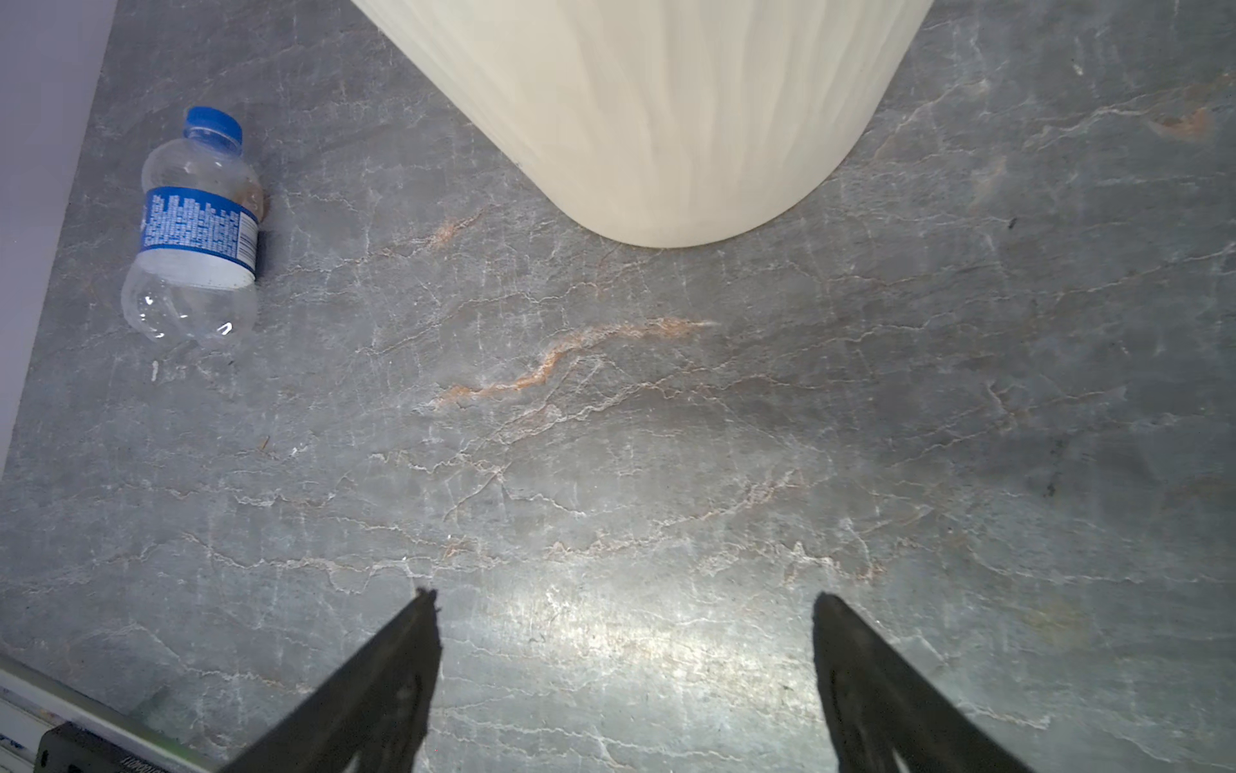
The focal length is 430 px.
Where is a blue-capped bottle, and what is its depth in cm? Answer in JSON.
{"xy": [190, 294], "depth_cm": 27.0}
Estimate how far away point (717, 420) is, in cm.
22.8
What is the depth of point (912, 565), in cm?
19.8
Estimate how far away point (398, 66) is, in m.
0.314
